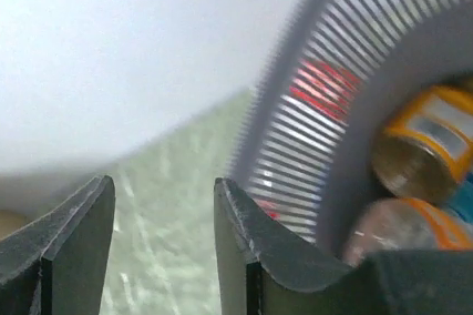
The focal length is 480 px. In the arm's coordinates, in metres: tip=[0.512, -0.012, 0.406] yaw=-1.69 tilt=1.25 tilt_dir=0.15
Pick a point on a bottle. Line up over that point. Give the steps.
Bottle: pixel (436, 135)
Where the gripper would land: (371, 225)
Offset right in the picture ≈ 0.035 m
Offset up in the picture ≈ 0.062 m
Picture right, in the arm's axes = (cos(yaw), sin(yaw)) = (cos(-1.69), sin(-1.69)) = (-0.119, -0.993)
Picture up, in the arm's axes = (-sin(yaw), cos(yaw)) = (0.993, -0.119)
Move = offset right · picture right + offset up · picture up = 0.035 · (-0.119, -0.993) + 0.062 · (0.993, -0.119) = (0.057, -0.042) m
Target = tip + move = (0.512, -0.012) + (0.057, -0.042) = (0.569, -0.054) m
Length of the move = √(0.057² + (-0.042)²) = 0.071 m
Already lined up (within 0.02 m)? 0.071 ≥ 0.02, so no
